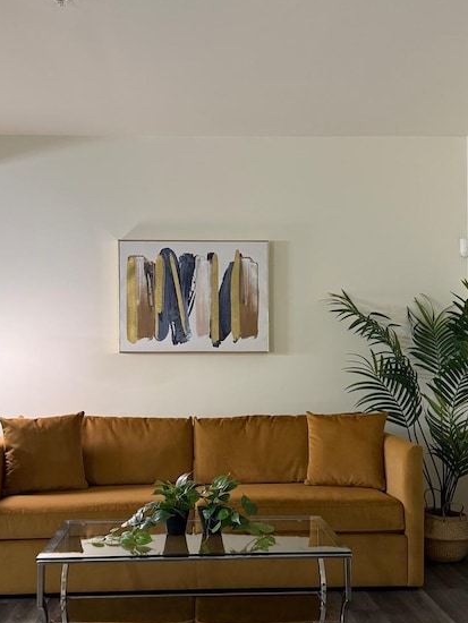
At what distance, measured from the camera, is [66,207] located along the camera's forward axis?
4790 millimetres

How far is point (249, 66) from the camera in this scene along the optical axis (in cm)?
373

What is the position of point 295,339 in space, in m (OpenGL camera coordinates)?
(0.41, -0.19, -4.83)

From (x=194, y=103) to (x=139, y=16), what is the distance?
1.12 metres

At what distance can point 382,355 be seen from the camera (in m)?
4.82

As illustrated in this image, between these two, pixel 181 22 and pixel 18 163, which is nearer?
pixel 181 22

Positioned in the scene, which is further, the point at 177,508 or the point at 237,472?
the point at 237,472

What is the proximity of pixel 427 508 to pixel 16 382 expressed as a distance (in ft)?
9.31

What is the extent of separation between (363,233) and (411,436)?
4.64 feet

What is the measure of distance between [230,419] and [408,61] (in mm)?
2279

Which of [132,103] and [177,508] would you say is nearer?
[177,508]

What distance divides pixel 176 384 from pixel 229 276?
0.81m

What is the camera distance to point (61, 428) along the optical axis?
162 inches

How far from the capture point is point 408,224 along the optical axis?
16.1 ft

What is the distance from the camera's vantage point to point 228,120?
457cm

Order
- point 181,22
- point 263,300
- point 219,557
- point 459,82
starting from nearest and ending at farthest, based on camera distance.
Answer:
1. point 219,557
2. point 181,22
3. point 459,82
4. point 263,300

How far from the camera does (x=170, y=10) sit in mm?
3111

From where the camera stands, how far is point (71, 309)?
15.6ft

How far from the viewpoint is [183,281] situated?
475 centimetres

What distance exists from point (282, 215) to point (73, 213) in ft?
4.65

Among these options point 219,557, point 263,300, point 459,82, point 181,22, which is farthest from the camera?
point 263,300

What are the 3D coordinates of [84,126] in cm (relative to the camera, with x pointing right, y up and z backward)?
(-97, 120, -465)

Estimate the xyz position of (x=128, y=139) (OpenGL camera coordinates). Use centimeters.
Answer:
(-71, 116, -485)
